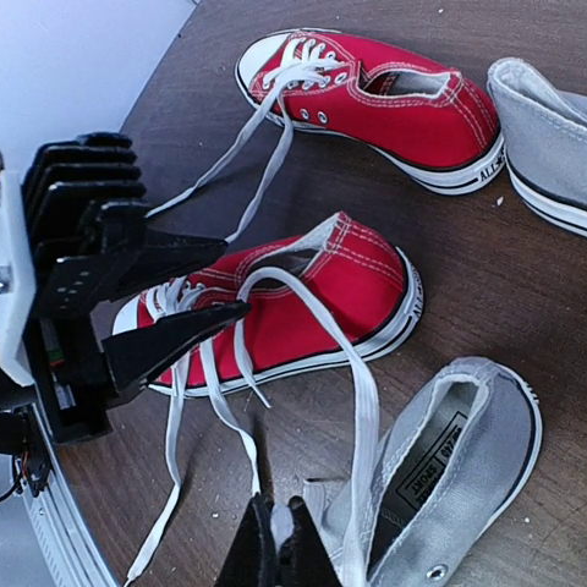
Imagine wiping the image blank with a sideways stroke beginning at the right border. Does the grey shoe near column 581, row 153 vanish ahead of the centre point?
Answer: Yes
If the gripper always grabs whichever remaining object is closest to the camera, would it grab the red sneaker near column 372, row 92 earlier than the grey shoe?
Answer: No
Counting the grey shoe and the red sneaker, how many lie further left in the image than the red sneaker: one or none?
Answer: None
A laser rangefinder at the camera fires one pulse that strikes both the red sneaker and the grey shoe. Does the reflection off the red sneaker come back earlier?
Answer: No
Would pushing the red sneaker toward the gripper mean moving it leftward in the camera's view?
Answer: Yes
